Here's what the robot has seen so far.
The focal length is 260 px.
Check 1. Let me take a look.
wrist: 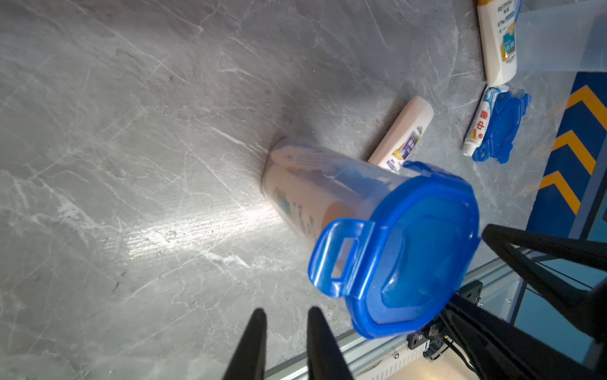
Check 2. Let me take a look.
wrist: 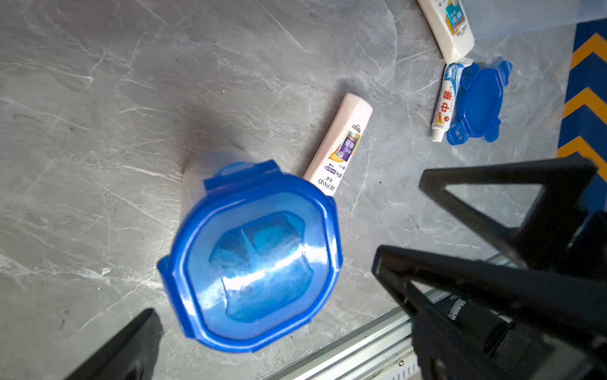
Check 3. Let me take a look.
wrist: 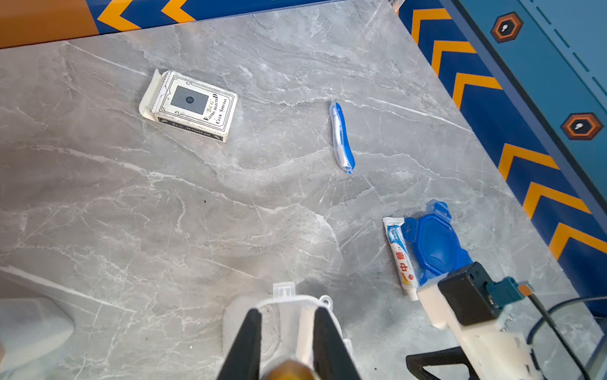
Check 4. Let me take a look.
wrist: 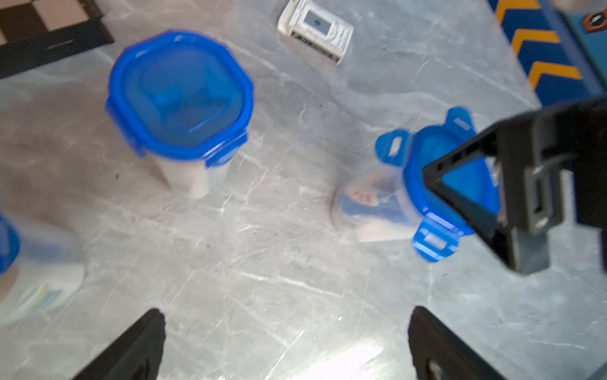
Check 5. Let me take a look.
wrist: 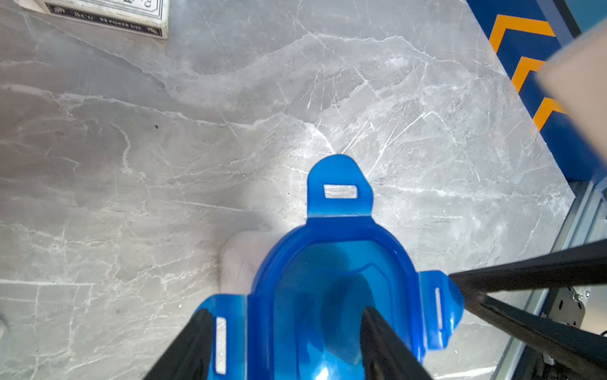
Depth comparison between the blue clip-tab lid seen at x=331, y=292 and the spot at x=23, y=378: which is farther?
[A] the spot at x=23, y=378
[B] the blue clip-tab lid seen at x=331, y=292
A
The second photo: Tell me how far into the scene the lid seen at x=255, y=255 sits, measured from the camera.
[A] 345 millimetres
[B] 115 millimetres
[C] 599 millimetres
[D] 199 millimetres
B
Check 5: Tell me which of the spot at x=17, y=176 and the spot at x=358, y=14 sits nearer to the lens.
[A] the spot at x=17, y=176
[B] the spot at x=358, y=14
A
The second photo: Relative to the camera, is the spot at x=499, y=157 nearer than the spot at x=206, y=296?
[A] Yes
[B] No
B
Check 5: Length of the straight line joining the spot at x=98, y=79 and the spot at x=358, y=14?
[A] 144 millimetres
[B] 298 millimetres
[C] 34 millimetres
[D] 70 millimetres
B
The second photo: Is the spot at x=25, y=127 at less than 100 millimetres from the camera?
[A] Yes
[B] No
B
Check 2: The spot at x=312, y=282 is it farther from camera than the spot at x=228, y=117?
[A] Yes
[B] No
B
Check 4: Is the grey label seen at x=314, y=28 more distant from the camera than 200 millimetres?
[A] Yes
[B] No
A
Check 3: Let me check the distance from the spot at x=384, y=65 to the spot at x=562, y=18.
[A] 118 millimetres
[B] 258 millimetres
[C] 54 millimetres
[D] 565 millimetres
B
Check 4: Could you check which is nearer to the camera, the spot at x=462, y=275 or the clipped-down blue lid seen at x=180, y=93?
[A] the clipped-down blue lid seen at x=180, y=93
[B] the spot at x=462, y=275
A
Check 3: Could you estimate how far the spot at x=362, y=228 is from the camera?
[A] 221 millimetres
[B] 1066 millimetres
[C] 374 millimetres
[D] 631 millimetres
C
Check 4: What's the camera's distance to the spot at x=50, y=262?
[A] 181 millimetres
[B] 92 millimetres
A
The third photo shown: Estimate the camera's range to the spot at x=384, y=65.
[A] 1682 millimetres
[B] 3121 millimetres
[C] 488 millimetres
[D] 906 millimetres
C
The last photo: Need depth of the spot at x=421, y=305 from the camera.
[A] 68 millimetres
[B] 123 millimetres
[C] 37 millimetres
B
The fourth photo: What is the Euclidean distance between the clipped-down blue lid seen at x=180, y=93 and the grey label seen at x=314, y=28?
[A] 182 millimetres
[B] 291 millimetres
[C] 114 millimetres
B
